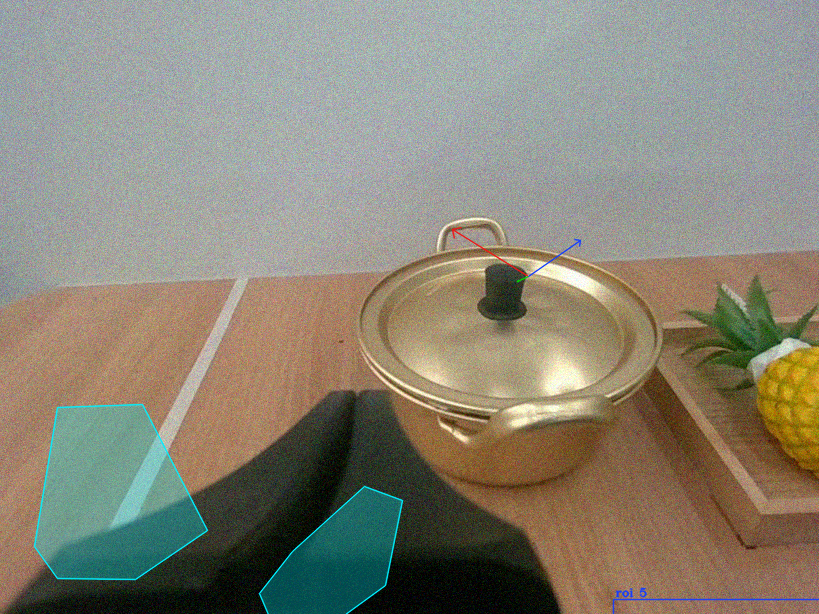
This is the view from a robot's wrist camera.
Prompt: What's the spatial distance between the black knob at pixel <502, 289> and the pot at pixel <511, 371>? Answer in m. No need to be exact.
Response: 0.05 meters

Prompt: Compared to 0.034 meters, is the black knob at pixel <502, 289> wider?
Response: Nope

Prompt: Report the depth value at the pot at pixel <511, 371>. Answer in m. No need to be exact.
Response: 0.25 meters

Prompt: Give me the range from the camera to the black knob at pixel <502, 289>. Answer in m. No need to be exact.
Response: 0.27 meters

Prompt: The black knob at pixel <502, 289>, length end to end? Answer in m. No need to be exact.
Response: 0.03 meters

